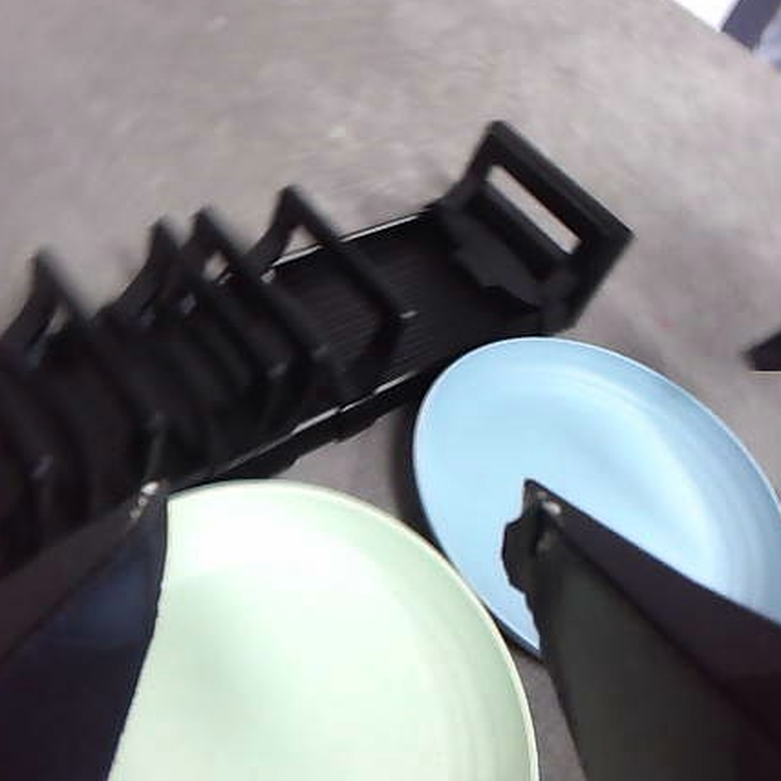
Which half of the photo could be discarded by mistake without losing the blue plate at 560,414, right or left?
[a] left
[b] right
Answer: [a] left
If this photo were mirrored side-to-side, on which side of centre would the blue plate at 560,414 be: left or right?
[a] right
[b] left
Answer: [b] left
